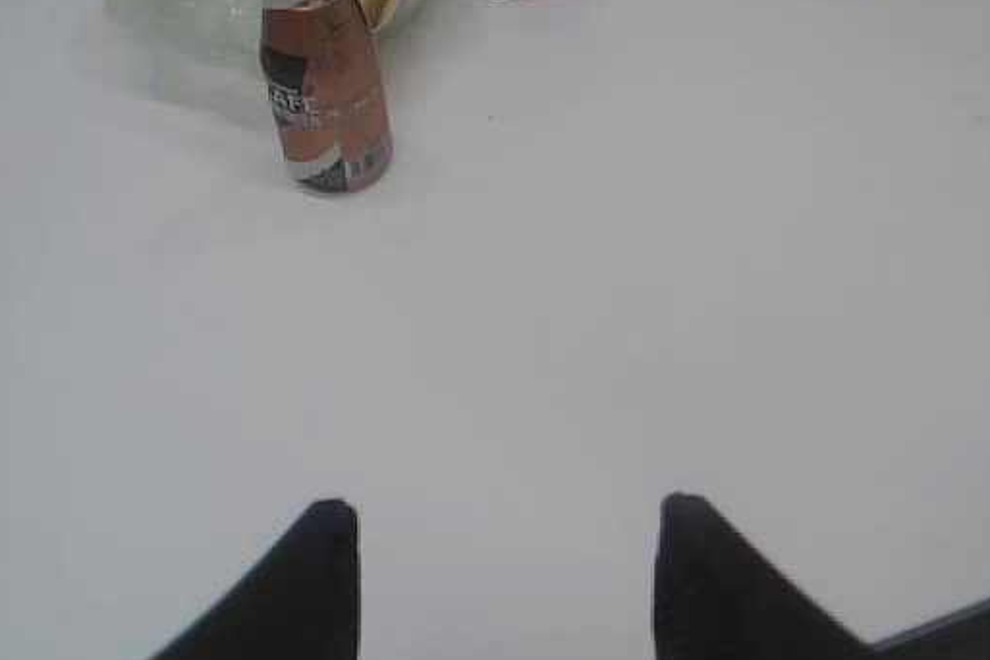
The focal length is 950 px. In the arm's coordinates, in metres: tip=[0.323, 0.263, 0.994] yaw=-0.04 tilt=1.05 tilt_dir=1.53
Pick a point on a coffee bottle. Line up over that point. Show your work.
Coffee bottle: at (323, 58)
Spot straight below the gripper: below the image
Offset right in the image ~ -0.082 m
Offset up in the image ~ 0.320 m
Image right, in the arm's axes = (cos(yaw), sin(yaw)) = (cos(-0.04), sin(-0.04)) = (0.999, -0.040)
Image up, in the arm's axes = (-sin(yaw), cos(yaw)) = (0.040, 0.999)
Move = offset right * image right + offset up * image up = -0.082 * (0.999, -0.040) + 0.320 * (0.040, 0.999) = (-0.069, 0.323) m
Target = tip + move = (0.323, 0.263) + (-0.069, 0.323) = (0.254, 0.586) m
Length of the move = sqrt((-0.069)**2 + 0.323**2) = 0.330 m
Lined up before the move (within 0.02 m)? 0.330 >= 0.02, so no
